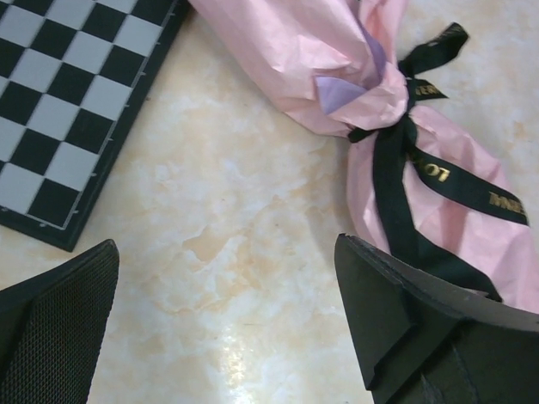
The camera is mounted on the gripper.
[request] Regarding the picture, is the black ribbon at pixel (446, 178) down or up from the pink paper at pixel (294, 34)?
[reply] down
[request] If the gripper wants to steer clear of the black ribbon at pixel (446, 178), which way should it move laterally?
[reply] left
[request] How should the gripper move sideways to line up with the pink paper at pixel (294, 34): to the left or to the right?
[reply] right
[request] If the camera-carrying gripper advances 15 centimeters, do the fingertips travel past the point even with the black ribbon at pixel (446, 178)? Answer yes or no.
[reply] yes
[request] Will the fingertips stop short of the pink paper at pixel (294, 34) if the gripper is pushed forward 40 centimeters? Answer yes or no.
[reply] no
